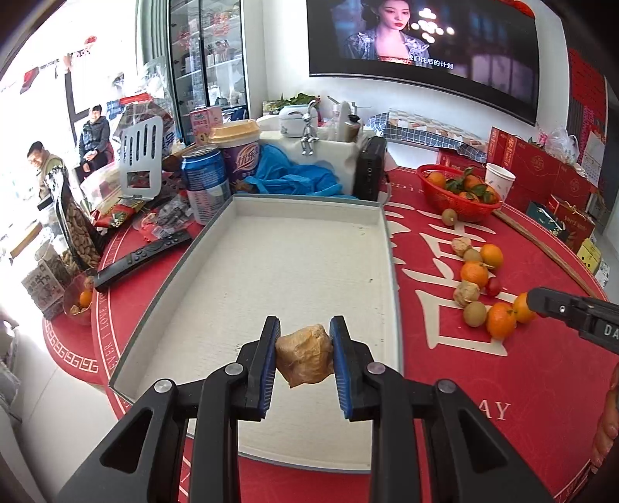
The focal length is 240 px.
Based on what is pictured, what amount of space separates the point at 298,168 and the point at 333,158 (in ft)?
0.18

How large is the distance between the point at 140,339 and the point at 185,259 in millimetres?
97

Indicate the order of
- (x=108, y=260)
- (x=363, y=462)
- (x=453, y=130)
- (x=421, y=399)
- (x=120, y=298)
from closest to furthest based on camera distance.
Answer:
(x=421, y=399) < (x=363, y=462) < (x=120, y=298) < (x=108, y=260) < (x=453, y=130)

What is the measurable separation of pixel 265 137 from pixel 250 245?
0.626ft

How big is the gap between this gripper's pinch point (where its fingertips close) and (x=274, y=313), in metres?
0.09

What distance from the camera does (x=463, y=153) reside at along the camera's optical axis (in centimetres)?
117.5

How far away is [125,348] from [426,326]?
26.4 centimetres

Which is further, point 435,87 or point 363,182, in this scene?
point 435,87

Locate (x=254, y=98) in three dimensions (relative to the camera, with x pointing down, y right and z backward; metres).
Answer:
(-1.388, -0.410, -1.601)

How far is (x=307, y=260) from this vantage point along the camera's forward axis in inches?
10.40

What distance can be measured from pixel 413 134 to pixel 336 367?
63.63 inches

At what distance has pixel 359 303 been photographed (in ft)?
0.71

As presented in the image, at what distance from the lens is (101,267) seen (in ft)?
0.91

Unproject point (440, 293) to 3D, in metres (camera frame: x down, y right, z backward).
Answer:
(0.031, 0.146, -0.223)

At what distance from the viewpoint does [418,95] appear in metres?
1.30

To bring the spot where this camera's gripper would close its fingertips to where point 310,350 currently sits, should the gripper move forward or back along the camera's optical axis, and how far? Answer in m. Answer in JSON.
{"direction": "back", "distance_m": 0.034}

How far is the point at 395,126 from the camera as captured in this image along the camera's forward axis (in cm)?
125.9

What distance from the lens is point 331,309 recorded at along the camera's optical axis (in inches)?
8.39

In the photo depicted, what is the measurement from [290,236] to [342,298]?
4.48 inches

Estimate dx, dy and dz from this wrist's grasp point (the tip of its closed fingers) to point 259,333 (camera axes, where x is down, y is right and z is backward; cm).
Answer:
(2.5, -3.8, -6.5)

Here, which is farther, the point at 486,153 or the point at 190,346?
the point at 486,153

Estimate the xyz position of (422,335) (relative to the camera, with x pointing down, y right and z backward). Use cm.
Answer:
(6.4, 10.7, -18.9)

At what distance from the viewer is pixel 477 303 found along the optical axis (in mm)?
183

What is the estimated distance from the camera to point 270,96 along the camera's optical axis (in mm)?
1734

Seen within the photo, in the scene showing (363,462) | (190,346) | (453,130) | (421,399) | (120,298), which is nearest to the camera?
(421,399)

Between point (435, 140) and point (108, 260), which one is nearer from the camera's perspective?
point (108, 260)

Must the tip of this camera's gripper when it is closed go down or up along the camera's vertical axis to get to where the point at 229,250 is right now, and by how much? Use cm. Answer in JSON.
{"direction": "up", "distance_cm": 5.2}
